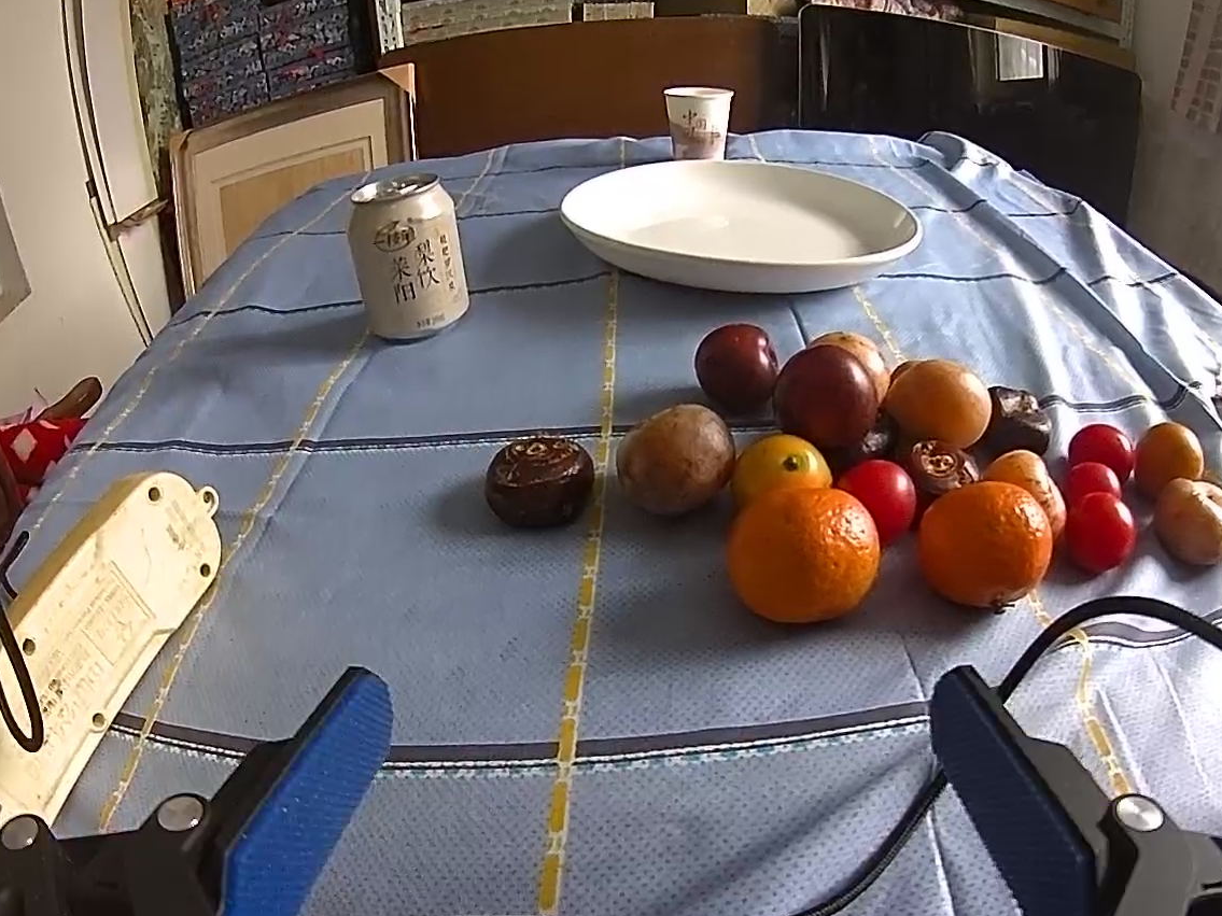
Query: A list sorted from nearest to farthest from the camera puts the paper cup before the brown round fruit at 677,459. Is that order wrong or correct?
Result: wrong
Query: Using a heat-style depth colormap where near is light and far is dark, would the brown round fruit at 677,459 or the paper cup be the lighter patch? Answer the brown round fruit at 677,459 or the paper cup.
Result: the brown round fruit
